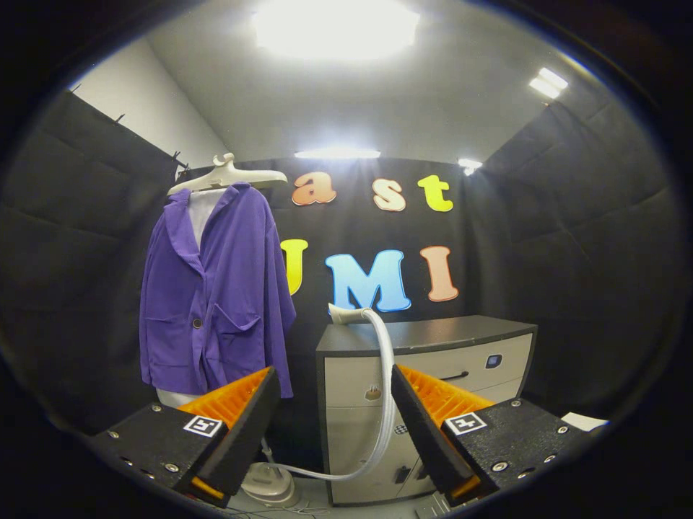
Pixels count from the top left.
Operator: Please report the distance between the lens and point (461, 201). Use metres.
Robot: 1.138 m from the camera.
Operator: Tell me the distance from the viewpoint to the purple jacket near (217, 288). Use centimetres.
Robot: 43.8 cm or so.
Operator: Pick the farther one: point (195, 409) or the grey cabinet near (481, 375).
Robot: the grey cabinet near (481, 375)
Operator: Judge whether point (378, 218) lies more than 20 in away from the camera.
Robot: yes
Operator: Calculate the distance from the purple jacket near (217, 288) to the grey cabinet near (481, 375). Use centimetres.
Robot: That's roughly 60.1 cm.
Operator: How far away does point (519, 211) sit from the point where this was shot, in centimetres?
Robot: Close to 86.4 cm.
